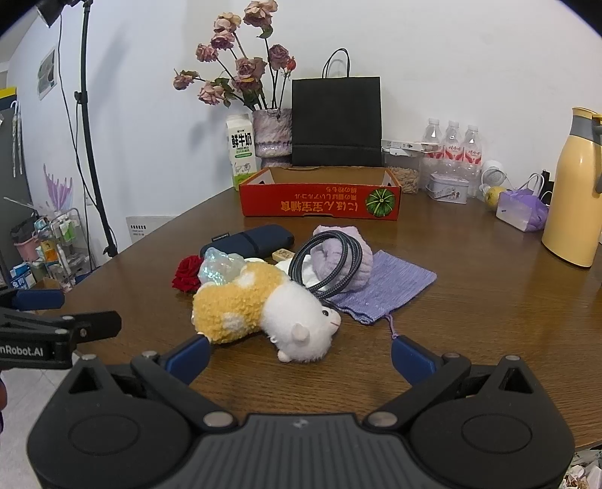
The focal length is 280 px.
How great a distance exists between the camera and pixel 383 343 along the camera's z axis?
252 mm

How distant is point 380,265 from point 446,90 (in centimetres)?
65.2

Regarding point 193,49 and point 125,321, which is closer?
point 125,321

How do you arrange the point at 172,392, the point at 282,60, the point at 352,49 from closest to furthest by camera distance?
the point at 172,392, the point at 282,60, the point at 352,49

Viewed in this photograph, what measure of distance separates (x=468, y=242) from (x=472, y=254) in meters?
0.048

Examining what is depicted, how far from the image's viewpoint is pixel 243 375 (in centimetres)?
22.7

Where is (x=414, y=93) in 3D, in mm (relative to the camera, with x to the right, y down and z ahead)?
(327, -518, 648)

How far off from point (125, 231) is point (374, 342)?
149.2 centimetres

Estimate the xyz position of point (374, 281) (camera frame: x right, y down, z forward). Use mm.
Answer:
(90, 12, 336)

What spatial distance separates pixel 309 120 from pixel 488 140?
545mm

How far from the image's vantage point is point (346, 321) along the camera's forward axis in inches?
11.08

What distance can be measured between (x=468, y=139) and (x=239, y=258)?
0.751 m

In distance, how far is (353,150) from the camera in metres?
0.695

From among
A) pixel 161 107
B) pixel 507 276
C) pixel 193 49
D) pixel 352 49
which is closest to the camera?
pixel 507 276

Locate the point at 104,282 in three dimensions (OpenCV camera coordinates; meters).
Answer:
(-0.324, 0.018, 0.375)

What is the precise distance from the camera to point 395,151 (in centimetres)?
65.9

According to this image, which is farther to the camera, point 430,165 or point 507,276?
point 430,165

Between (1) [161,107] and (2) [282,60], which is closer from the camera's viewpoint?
(2) [282,60]

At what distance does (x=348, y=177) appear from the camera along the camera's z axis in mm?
708

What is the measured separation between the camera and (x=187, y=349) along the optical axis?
0.348 ft

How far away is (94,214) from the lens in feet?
4.342

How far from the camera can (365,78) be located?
1.906 ft

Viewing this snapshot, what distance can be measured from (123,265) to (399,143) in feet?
2.272
